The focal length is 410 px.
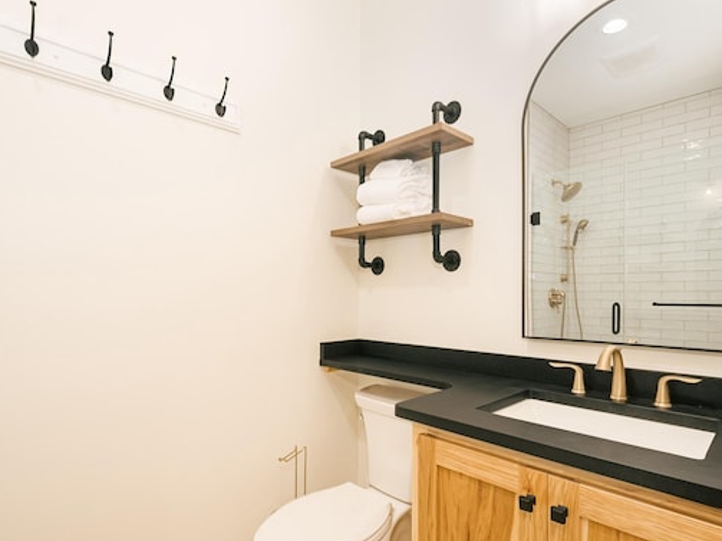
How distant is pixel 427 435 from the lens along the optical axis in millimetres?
1131

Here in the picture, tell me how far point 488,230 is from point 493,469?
91 centimetres

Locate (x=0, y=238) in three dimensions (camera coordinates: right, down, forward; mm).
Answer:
(-983, -84, 1187)

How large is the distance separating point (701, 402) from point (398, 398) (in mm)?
985

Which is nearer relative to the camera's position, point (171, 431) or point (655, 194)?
point (655, 194)

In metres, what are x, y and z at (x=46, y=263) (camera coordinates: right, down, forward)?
(-0.91, -0.02, 1.25)

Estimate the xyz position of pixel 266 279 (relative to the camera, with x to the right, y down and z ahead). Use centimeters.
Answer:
(-39, 4, 172)

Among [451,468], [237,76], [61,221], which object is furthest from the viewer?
[237,76]

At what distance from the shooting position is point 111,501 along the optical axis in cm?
133

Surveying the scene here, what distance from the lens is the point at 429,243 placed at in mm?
1802

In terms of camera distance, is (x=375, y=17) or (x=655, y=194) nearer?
(x=655, y=194)

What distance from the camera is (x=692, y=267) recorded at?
1.12 m

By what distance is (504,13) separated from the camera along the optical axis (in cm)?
156

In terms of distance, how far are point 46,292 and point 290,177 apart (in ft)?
3.14

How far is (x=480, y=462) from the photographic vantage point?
1.00m

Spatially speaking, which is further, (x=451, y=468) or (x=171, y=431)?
(x=171, y=431)

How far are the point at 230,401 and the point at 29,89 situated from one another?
1162 mm

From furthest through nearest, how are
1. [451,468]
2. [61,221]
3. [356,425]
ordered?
[356,425], [61,221], [451,468]

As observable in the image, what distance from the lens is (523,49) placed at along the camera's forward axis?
1508 millimetres

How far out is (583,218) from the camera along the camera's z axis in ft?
4.43

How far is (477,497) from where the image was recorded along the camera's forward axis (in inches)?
39.7

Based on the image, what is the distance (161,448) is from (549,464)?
48.8 inches

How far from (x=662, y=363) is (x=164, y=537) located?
1714 millimetres
